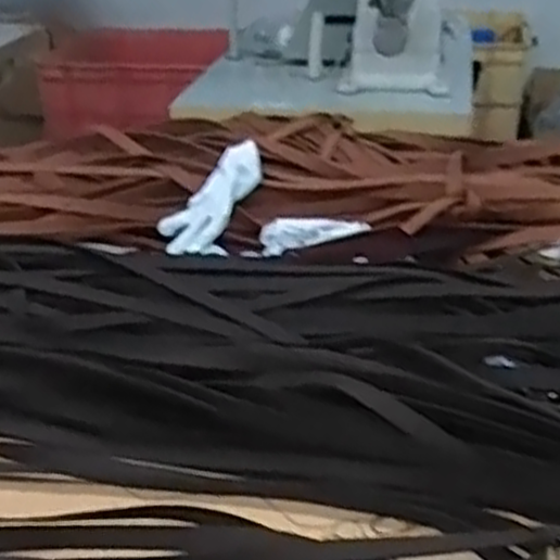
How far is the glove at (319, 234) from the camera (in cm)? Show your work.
Opposite edges: (262, 254), (369, 225)
Physical span: about 11.4 cm
Apparent span = sqrt((369 - 262)^2 + (254 - 225)^2) = 111 px
Focal length: about 860 px
Distance from the camera = focal length * physical span / apparent span = 860 * 11.4 / 111 = 88.3 cm
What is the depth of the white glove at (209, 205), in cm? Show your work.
Opposite edges: (259, 153), (167, 252)
Physical span: about 14.5 cm
Apparent span = sqrt((259 - 167)^2 + (252 - 153)^2) = 135 px
Distance from the camera = focal length * physical span / apparent span = 860 * 14.5 / 135 = 92.4 cm
